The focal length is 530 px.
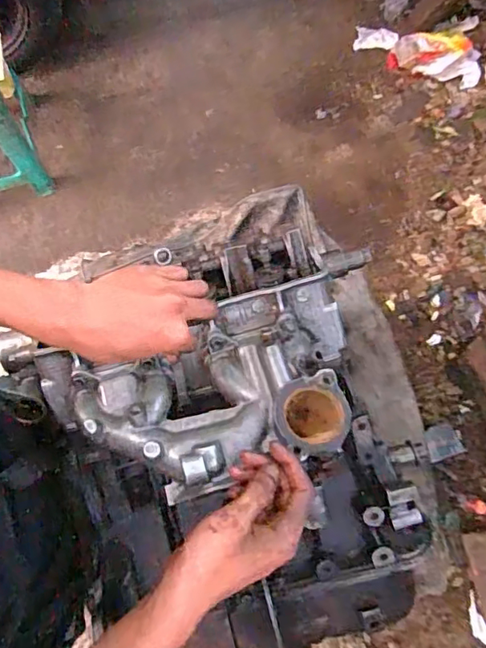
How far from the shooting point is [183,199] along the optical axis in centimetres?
143.0

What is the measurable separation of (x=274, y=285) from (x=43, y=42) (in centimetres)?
121.4

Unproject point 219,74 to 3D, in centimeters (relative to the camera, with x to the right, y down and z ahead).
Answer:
(-7.7, -74.5, 149.4)

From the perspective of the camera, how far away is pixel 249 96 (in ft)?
4.888

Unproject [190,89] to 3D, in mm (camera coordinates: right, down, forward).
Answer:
(-158, -687, 1452)

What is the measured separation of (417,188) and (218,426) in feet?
3.726

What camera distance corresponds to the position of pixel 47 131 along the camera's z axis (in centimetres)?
134.7

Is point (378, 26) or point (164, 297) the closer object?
point (164, 297)

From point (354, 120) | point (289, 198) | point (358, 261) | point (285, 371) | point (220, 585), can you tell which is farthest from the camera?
point (354, 120)

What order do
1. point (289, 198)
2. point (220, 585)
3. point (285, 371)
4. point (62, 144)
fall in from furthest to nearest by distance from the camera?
point (62, 144) > point (289, 198) > point (285, 371) > point (220, 585)

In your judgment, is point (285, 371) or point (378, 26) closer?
point (285, 371)

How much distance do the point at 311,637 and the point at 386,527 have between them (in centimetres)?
17.1

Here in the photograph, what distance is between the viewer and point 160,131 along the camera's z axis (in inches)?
56.33

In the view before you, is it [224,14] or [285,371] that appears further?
[224,14]

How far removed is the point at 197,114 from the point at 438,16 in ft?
2.381

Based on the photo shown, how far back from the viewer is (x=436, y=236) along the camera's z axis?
1.421 metres

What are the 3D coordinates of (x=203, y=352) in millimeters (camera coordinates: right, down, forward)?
(-45, 25, 544)

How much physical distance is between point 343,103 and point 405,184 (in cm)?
30.2

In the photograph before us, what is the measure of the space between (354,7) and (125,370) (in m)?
1.519

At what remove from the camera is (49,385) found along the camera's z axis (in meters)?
0.534

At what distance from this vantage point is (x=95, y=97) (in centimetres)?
139.6

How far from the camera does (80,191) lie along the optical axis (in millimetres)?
1381

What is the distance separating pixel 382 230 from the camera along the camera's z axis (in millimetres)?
1430
